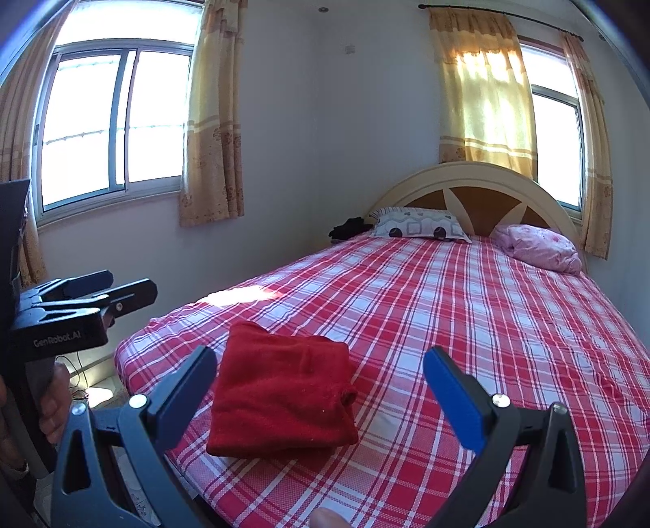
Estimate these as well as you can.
What's the camera's distance to the point at (252, 117)?
1: 3.6 feet 2: 5.3 feet
2

Of the two, the point at (319, 165) and the point at (378, 215), which one is farther back?
1: the point at (378, 215) 2: the point at (319, 165)
2

Answer this for the image: the point at (461, 117) closer to the camera than the point at (330, 188)?
1: No 2: Yes
2

Estimate how far from the lens the point at (401, 95) is.
1: 2.8 feet 2: 1.6 feet 3: 4.7 feet 4: 1.0 feet
3

Checking: how far is the point at (196, 330) from my camera right now?
1: 1.8 feet 2: 1.2 feet
1

